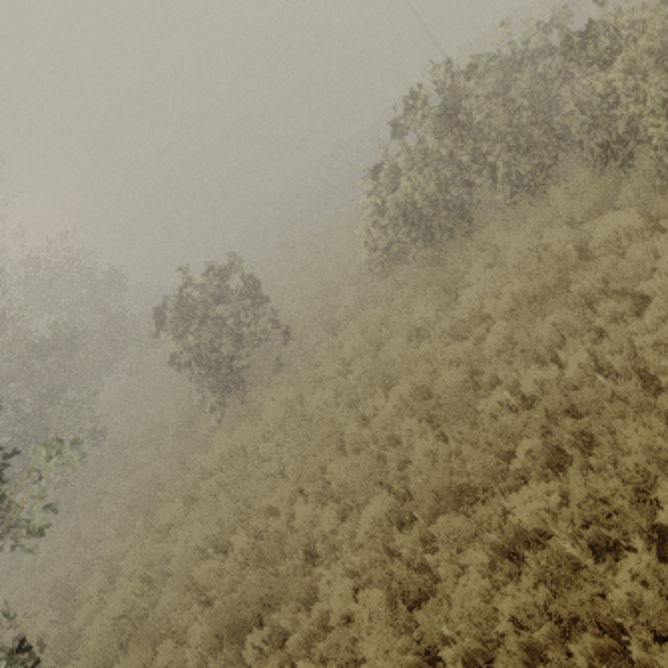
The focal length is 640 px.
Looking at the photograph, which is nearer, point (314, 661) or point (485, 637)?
point (485, 637)

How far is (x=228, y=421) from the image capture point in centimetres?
1633

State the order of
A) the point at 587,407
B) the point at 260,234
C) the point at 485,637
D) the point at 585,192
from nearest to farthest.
1. the point at 485,637
2. the point at 587,407
3. the point at 585,192
4. the point at 260,234

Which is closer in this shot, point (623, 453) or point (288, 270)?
point (623, 453)

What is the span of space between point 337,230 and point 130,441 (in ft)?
36.2

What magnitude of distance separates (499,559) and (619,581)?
1.64m

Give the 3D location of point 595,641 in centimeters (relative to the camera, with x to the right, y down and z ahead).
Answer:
(204, 231, 520)

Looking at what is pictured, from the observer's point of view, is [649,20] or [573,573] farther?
[649,20]

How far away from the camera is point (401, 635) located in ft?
23.3

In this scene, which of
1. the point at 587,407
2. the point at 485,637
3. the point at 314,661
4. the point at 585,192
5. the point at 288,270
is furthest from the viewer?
the point at 288,270

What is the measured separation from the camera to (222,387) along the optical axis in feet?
61.8

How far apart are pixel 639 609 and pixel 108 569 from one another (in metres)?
12.8

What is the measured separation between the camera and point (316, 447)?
11.5 metres

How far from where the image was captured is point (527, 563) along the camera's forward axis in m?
6.68

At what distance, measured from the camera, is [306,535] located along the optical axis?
977 cm

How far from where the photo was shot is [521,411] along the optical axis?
7699 millimetres

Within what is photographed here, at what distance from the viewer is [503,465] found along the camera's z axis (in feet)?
24.5

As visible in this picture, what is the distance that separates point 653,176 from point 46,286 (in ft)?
96.9

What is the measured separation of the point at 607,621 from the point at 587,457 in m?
2.07

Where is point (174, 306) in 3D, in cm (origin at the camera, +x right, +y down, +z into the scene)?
(-409, -88, 1733)

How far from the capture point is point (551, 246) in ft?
36.0

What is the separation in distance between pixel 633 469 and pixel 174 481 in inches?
497
